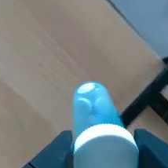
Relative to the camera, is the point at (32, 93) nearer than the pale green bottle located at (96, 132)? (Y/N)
N
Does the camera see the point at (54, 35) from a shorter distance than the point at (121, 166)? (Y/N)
N
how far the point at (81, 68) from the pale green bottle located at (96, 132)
0.139 m
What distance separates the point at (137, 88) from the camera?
0.234 m
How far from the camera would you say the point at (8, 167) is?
0.211 m
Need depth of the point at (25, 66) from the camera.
0.220 m
